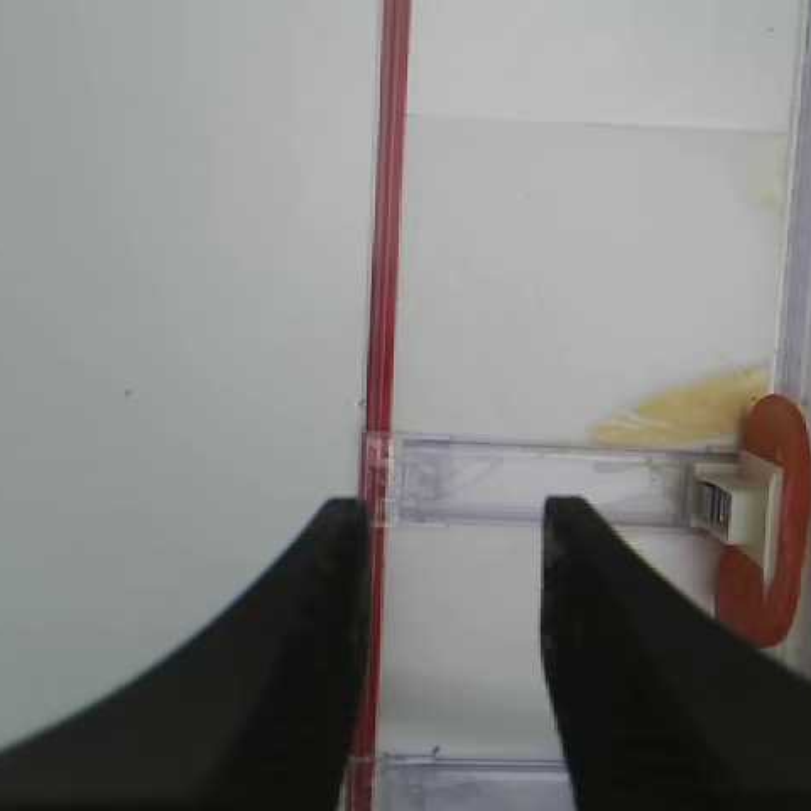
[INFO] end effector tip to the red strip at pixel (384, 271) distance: 0.218 metres
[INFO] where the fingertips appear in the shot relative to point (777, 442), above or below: below
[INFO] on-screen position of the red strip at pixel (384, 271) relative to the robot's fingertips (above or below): above
